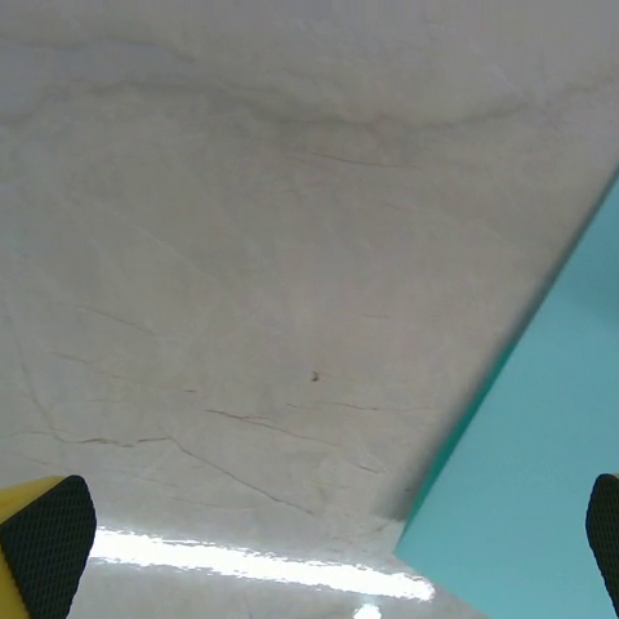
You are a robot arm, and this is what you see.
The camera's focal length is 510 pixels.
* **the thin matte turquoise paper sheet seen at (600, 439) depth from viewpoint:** 22 cm
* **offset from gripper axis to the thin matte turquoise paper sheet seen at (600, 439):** right 11 cm; down 7 cm
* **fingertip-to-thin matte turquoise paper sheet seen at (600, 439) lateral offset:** right 11 cm
